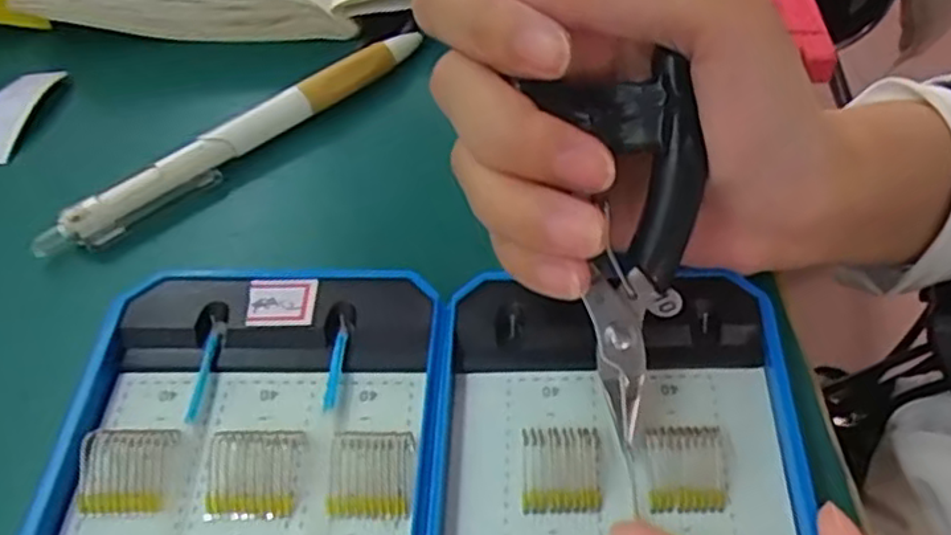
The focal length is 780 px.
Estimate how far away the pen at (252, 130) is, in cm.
26.2
